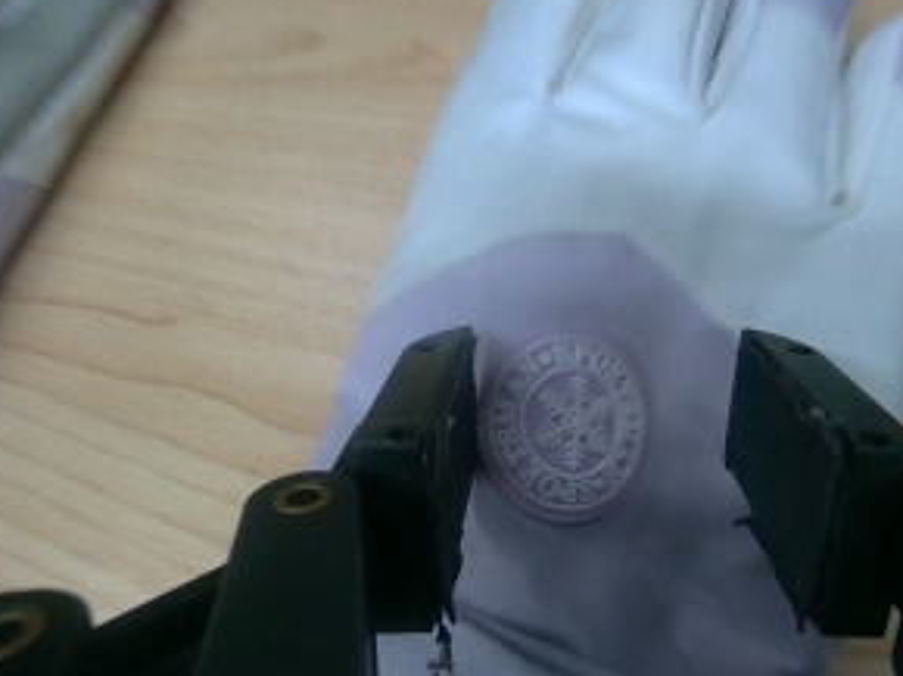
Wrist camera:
Which side of the frame, left or right, holds the glove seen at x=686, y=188?
=> right
Bucketing x into two bins where bin 0 is the left half, which does the glove fall in, column 0 or column 1?
=> column 1
